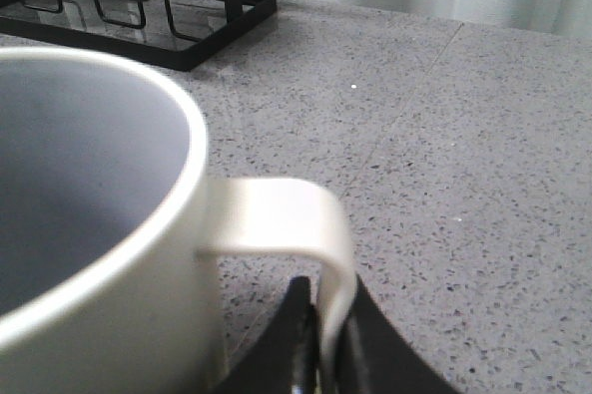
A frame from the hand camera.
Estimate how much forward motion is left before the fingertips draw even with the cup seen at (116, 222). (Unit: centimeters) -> It's 0.8 centimeters.
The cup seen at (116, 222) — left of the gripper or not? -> yes
